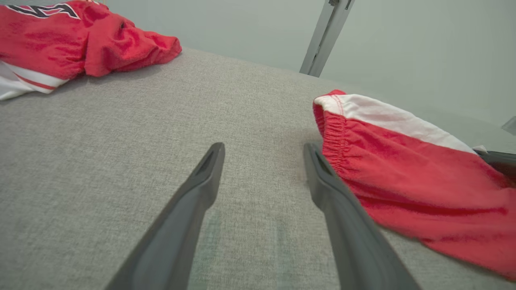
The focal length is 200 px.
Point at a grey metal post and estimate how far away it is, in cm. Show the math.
Position in the image: (326, 36)
Edges: (314, 30), (336, 40)
Size in pixels = sqrt((336 - 314)**2 + (40 - 30)**2) = 24 px
True size ~ 7.7 cm
Depth = focal length * true size / size in pixels = 200 * 7.7 / 24 = 64.2 cm
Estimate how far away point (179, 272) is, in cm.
6.0
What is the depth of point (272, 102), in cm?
25.6
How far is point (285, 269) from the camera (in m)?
0.12
